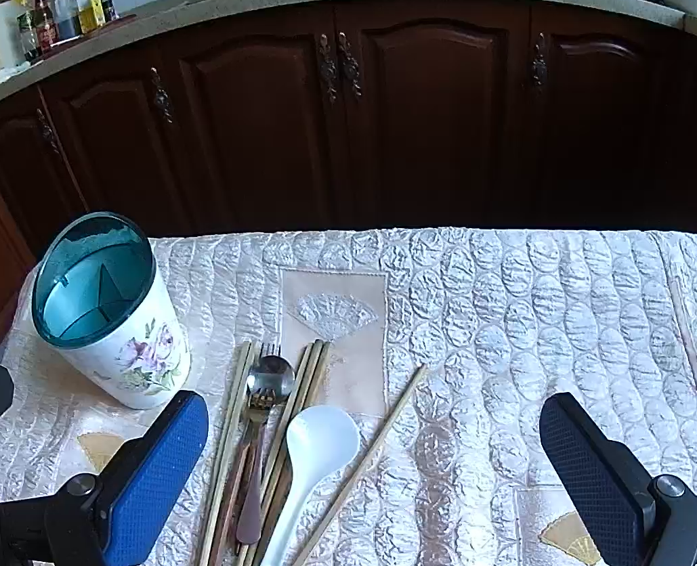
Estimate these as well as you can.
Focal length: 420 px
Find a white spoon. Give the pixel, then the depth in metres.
<305, 468>, 0.288 m
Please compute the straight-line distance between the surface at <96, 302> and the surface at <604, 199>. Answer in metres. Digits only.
1.103
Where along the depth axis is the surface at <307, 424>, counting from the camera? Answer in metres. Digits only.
0.313
